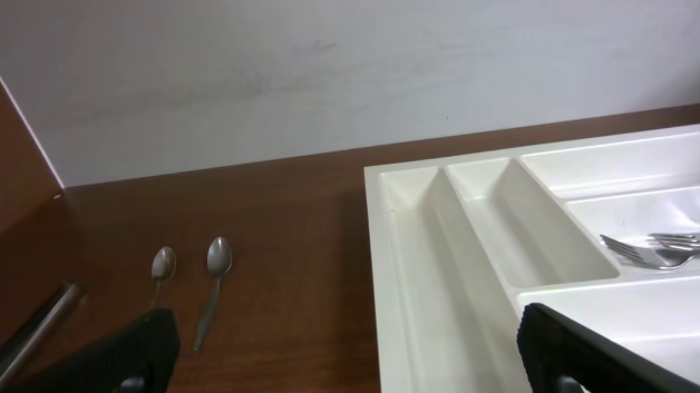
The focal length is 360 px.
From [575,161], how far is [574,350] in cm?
41.4

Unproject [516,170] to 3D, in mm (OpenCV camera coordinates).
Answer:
(188, -29, 407)

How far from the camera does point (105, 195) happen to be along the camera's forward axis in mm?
621

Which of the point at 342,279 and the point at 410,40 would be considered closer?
the point at 342,279

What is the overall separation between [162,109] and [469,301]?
0.56 meters

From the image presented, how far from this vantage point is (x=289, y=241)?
16.76 inches

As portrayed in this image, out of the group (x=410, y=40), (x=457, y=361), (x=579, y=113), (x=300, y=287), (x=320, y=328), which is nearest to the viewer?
(x=457, y=361)

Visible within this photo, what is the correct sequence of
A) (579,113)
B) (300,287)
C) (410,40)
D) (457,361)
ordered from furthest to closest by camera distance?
1. (579,113)
2. (410,40)
3. (300,287)
4. (457,361)

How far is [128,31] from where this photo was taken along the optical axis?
0.54 m

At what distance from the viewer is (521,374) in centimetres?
24.6

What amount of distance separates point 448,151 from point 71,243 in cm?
56.0

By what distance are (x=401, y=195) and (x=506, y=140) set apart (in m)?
0.25

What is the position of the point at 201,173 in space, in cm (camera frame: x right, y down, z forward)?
(-26.3, -4.1, 64.0)

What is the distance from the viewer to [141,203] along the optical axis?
57.4cm

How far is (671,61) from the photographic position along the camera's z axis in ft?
1.83

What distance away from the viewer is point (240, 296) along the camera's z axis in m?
0.36

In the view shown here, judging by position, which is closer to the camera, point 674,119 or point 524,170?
point 524,170

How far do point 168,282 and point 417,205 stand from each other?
0.29m

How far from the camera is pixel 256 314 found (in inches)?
13.15

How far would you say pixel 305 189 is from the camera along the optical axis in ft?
1.74

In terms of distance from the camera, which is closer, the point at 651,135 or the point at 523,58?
the point at 651,135

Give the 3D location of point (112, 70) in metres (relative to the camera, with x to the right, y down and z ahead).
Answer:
(-0.378, -0.200, 0.571)

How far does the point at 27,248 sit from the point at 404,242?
0.52m
